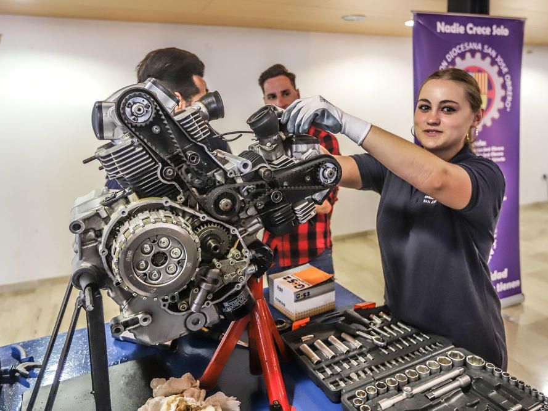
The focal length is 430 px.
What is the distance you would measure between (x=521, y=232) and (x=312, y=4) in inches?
153

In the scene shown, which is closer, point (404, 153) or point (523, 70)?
point (404, 153)

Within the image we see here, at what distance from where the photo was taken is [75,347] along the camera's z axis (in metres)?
1.53

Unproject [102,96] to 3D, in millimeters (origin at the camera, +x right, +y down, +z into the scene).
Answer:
(-1584, -1009, 3912)

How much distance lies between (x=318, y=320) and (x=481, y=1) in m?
2.67

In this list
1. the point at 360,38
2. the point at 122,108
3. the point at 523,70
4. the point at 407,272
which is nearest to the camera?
the point at 122,108

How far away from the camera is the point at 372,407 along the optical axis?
1021 millimetres

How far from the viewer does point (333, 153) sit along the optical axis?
2.42 m

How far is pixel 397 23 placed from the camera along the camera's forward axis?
14.1 ft

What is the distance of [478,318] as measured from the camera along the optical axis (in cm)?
136

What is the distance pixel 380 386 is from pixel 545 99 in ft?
22.8

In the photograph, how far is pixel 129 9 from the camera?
3355 mm

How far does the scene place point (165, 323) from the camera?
1.09m

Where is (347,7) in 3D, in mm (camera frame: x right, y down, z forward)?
(615, -1652, 3549)

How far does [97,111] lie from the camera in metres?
1.00

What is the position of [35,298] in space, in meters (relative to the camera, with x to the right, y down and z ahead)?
(-2.13, 0.83, 3.77)

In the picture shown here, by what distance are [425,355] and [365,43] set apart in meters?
4.40

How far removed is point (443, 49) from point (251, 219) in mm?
2291

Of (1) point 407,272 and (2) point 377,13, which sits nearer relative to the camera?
(1) point 407,272

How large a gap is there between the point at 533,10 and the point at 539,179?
3.38 m

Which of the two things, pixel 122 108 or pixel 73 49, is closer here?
pixel 122 108

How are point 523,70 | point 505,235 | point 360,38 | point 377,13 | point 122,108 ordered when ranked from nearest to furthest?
point 122,108, point 505,235, point 377,13, point 360,38, point 523,70

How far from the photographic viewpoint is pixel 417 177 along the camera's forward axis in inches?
47.8
